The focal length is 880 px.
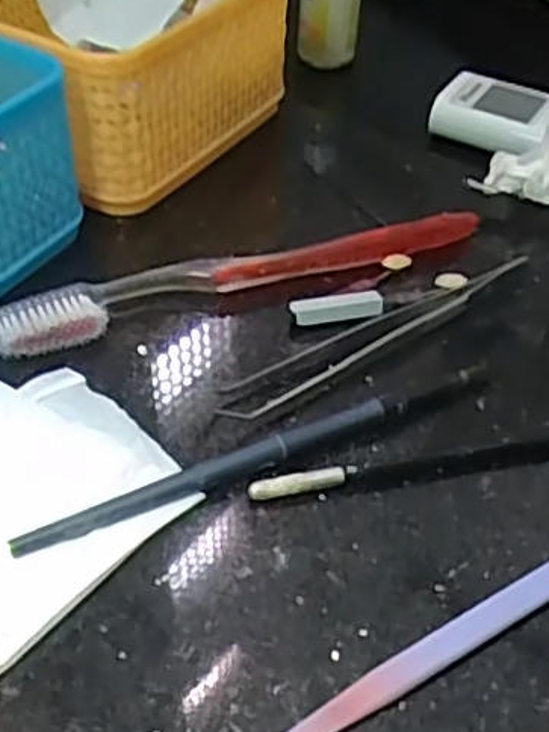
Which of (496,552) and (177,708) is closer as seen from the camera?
(177,708)

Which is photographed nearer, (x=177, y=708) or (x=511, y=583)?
(x=177, y=708)

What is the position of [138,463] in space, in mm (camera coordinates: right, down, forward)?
(-41, 30, 261)

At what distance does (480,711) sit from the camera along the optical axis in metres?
0.210

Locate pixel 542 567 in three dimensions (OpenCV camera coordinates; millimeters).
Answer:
(75, 57, 240)

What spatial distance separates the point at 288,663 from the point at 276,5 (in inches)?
11.06

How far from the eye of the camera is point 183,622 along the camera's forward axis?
0.744ft

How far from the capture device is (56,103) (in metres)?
0.313

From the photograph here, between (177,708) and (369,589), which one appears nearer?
(177,708)

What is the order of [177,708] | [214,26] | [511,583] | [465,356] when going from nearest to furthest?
[177,708] < [511,583] < [465,356] < [214,26]

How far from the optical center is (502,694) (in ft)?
0.703

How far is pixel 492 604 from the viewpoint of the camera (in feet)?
0.758

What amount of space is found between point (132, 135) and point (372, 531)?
0.180m

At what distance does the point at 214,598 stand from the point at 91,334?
0.112 meters

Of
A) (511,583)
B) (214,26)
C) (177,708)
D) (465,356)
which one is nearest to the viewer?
(177,708)

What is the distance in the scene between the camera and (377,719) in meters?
0.208

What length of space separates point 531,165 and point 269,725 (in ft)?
0.838

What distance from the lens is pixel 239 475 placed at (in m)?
0.261

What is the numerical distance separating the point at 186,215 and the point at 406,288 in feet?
0.320

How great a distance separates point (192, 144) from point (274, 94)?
0.212 feet

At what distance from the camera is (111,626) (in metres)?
0.225

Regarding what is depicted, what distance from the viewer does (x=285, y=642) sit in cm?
22.4

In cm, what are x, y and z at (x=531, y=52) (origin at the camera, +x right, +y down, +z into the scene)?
(15.3, -18.4, 55.0)
